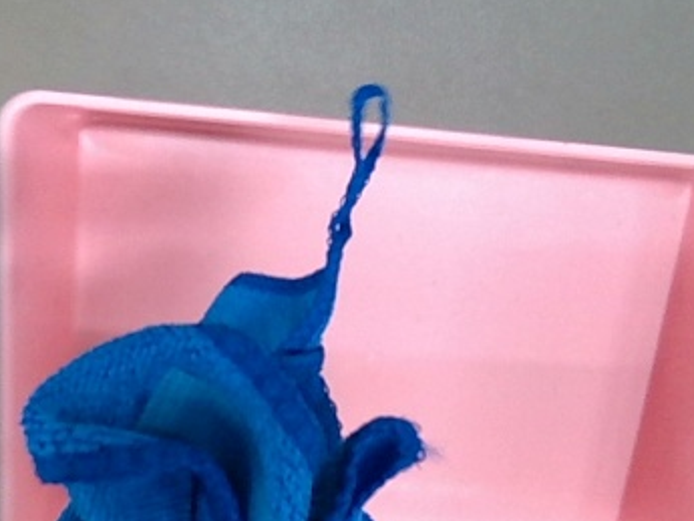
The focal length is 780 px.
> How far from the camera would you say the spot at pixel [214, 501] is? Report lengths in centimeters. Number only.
12.2
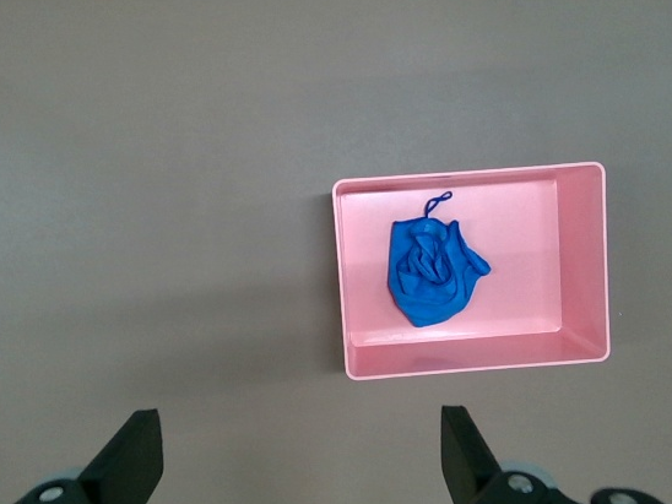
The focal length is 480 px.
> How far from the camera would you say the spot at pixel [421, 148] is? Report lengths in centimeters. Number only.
64.5
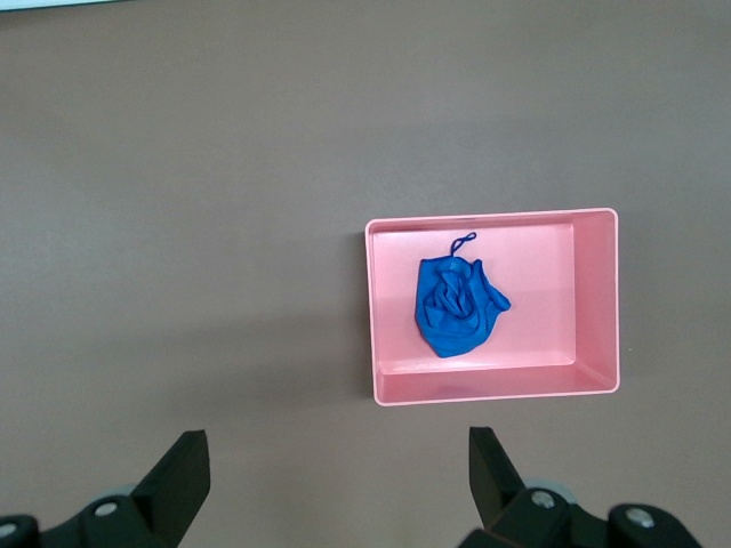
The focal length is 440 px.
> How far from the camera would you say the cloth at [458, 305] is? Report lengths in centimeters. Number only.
62.5
